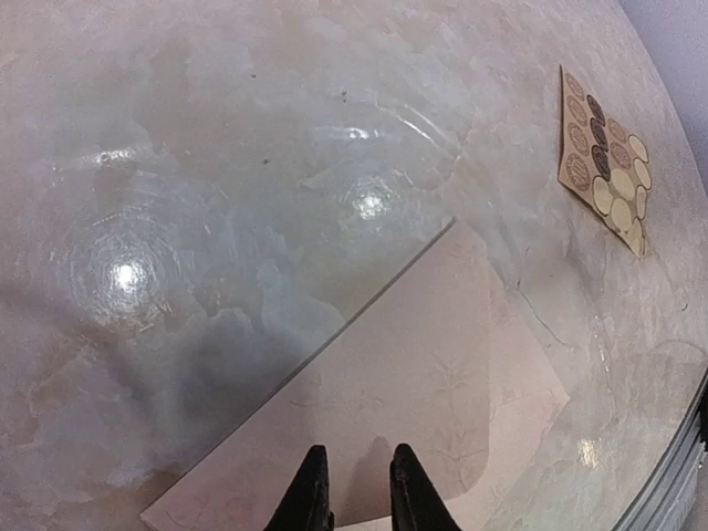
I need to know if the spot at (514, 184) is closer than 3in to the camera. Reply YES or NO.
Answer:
NO
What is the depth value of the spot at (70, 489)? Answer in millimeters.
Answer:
84mm
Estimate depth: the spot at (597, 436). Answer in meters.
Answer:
0.186m
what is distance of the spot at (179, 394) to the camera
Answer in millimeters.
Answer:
106mm
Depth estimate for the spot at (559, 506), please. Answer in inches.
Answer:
6.5in
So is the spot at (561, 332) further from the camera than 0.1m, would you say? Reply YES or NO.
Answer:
YES
